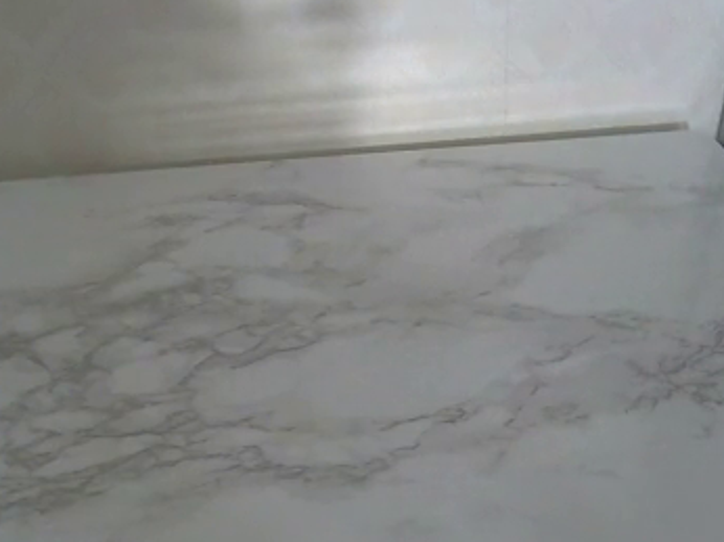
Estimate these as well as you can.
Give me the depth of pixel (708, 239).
Looks like 38.5 centimetres.
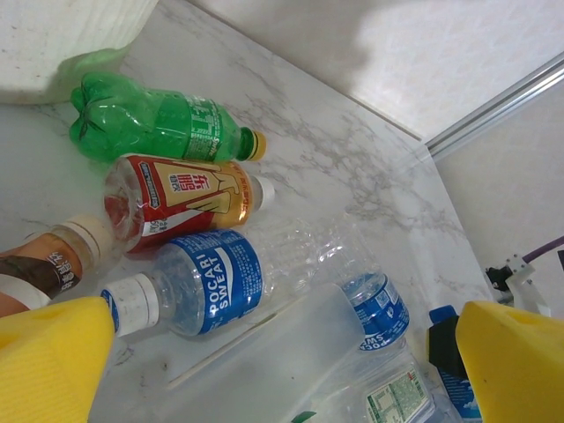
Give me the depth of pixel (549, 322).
Looks like 7.9 centimetres.
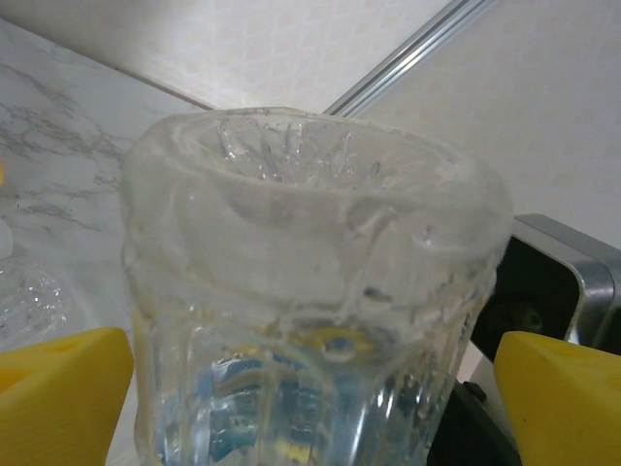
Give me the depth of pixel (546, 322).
Looks like 10.4 centimetres.
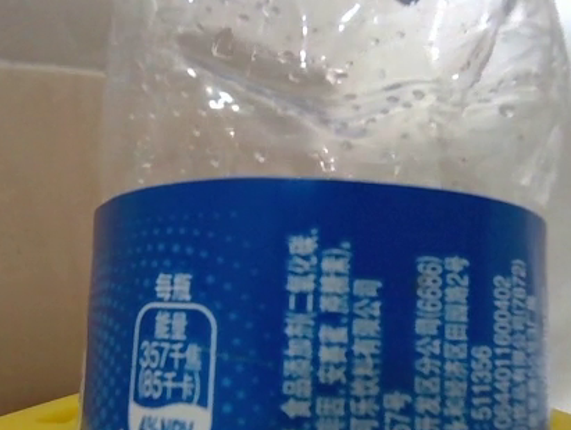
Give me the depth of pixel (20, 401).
Looks like 35.0 centimetres.
